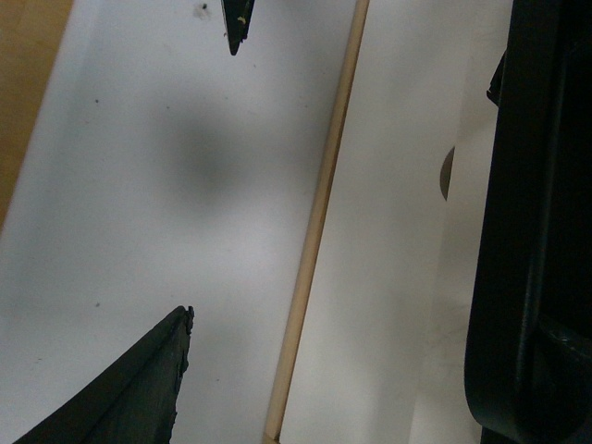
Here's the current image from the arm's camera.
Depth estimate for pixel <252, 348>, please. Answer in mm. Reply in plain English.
It's about 234 mm away.

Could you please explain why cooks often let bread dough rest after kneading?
Resting relaxes the gluten and gives the yeast time to make the dough rise.

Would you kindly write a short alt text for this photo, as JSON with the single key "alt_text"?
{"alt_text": "Close-up view from a gripper camera of a thin wooden rod on a white surface, with dark gripper parts at the edges"}

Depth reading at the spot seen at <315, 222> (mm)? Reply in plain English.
Maybe 261 mm.

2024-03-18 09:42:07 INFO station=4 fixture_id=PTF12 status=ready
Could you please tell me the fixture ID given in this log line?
PTF12

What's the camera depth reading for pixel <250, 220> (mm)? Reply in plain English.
Approximately 234 mm.

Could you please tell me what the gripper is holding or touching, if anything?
The gripper doesn't appear to be holding anything.

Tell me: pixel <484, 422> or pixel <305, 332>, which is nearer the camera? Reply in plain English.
Pixel <484, 422>.

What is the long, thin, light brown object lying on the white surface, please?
A wooden stick or dowel

